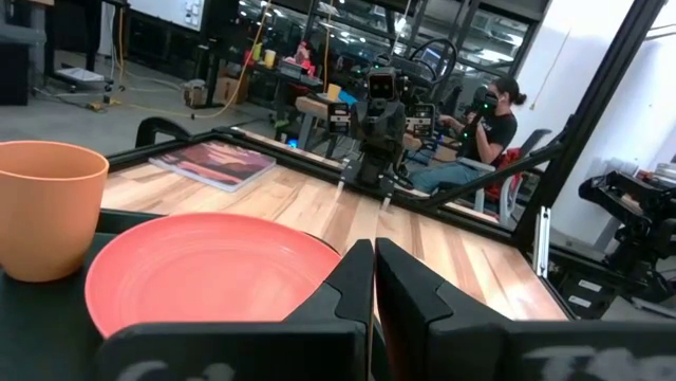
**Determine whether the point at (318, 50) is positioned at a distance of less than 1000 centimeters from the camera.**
yes

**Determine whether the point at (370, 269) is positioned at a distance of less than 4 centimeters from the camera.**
no

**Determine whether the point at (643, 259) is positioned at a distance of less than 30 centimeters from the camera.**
no

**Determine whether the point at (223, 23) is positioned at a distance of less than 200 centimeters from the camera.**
no

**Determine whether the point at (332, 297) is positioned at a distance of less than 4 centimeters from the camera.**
no

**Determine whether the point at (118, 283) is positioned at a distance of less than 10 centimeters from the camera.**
no

